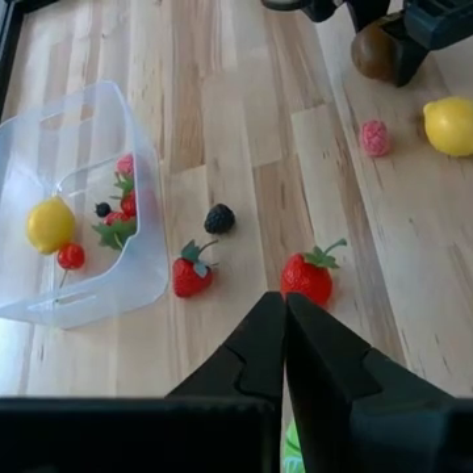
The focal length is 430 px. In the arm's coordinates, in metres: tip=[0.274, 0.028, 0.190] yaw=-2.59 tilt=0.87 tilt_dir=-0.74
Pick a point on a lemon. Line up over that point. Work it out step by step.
Lemon: pixel (456, 118)
Spot straight below the gripper: (362, 403)
Gap right in the image ≈ 0.093 m
Gap up in the image ≈ 0.187 m
Image right, in the arm's axes = (cos(yaw), sin(yaw)) = (cos(-2.59), sin(-2.59)) = (-0.852, -0.524)
Image up, in the arm's axes = (-sin(yaw), cos(yaw)) = (0.524, -0.852)
Move = gap right * image right + gap up * image up = 0.093 * (-0.852, -0.524) + 0.187 * (0.524, -0.852) = (0.019, -0.208) m
New position = tip + move = (0.274, 0.028) + (0.019, -0.208) = (0.293, -0.180) m
Length of the move = sqrt(0.019^2 + (-0.208)^2) = 0.209 m
Already lined up (within 0.02 m)? 0.209 >= 0.02, so no
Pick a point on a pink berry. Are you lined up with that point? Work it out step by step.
Pink berry: pixel (375, 138)
Spot straight below the gripper: (362, 403)
Gap right in the image ≈ 0.034 m
Gap up in the image ≈ 0.197 m
Image right, in the arm's axes = (cos(yaw), sin(yaw)) = (cos(-2.59), sin(-2.59)) = (-0.852, -0.524)
Image up, in the arm's axes = (-sin(yaw), cos(yaw)) = (0.524, -0.852)
Move = gap right * image right + gap up * image up = 0.034 * (-0.852, -0.524) + 0.197 * (0.524, -0.852) = (0.074, -0.186) m
New position = tip + move = (0.274, 0.028) + (0.074, -0.186) = (0.348, -0.158) m
Length of the move = sqrt(0.074^2 + (-0.186)^2) = 0.200 m
Lined up (within 0.02 m)? 0.200 >= 0.02, so no
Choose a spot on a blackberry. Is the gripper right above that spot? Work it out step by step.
Blackberry: pixel (220, 221)
Spot straight below the gripper: (362, 403)
Gap right in the image ≈ -0.096 m
Gap up in the image ≈ 0.142 m
Image right, in the arm's axes = (cos(yaw), sin(yaw)) = (cos(-2.59), sin(-2.59)) = (-0.852, -0.524)
Image up, in the arm's axes = (-sin(yaw), cos(yaw)) = (0.524, -0.852)
Move = gap right * image right + gap up * image up = -0.096 * (-0.852, -0.524) + 0.142 * (0.524, -0.852) = (0.156, -0.071) m
New position = tip + move = (0.274, 0.028) + (0.156, -0.071) = (0.430, -0.043) m
Length of the move = sqrt(0.156^2 + (-0.071)^2) = 0.171 m
Lined up (within 0.02 m)? 0.171 >= 0.02, so no
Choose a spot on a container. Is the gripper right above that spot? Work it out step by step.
Container: pixel (57, 149)
Spot straight below the gripper: (362, 403)
Gap right in the image ≈ -0.297 m
Gap up in the image ≈ 0.274 m
Image right, in the arm's axes = (cos(yaw), sin(yaw)) = (cos(-2.59), sin(-2.59)) = (-0.852, -0.524)
Image up, in the arm's axes = (-sin(yaw), cos(yaw)) = (0.524, -0.852)
Move = gap right * image right + gap up * image up = -0.297 * (-0.852, -0.524) + 0.274 * (0.524, -0.852) = (0.397, -0.078) m
New position = tip + move = (0.274, 0.028) + (0.397, -0.078) = (0.671, -0.050) m
Length of the move = sqrt(0.397^2 + (-0.078)^2) = 0.405 m
Lined up (within 0.02 m)? 0.405 >= 0.02, so no
